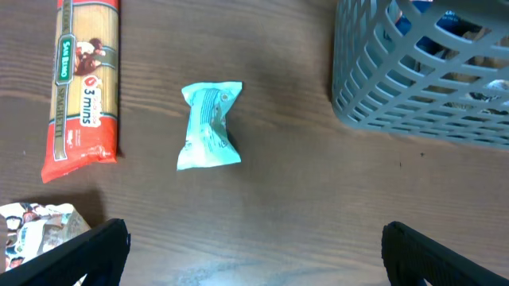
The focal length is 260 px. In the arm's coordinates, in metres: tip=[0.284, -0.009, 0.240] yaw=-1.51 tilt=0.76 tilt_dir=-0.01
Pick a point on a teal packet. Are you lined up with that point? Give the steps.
Teal packet: at (207, 151)
Going straight down, the gripper lands at: (243, 226)
Offset right in the image: about -0.046 m
Offset up in the image: about 0.089 m
Image right, in the arm's axes = (cos(yaw), sin(yaw)) = (cos(-1.51), sin(-1.51)) = (0.061, -0.998)
Image up, in the arm's axes = (-sin(yaw), cos(yaw)) = (0.998, 0.061)
Move = offset right * image right + offset up * image up = -0.046 * (0.061, -0.998) + 0.089 * (0.998, 0.061) = (0.086, 0.051) m
Target = tip + move = (0.284, -0.009) + (0.086, 0.051) = (0.370, 0.042) m
Distance to move = sqrt(0.086^2 + 0.051^2) = 0.100 m
Lined up (within 0.02 m)? 0.100 >= 0.02, so no
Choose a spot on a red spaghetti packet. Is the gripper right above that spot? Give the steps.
Red spaghetti packet: at (83, 112)
Going straight down, the gripper lands at: (243, 226)
Offset right in the image: about -0.210 m
Offset up in the image: about 0.139 m
Image right, in the arm's axes = (cos(yaw), sin(yaw)) = (cos(-1.51), sin(-1.51)) = (0.061, -0.998)
Image up, in the arm's axes = (-sin(yaw), cos(yaw)) = (0.998, 0.061)
Move = offset right * image right + offset up * image up = -0.210 * (0.061, -0.998) + 0.139 * (0.998, 0.061) = (0.126, 0.218) m
Target = tip + move = (0.284, -0.009) + (0.126, 0.218) = (0.410, 0.209) m
Distance to move = sqrt(0.126^2 + 0.218^2) = 0.252 m
Lined up (within 0.02 m)? 0.252 >= 0.02, so no
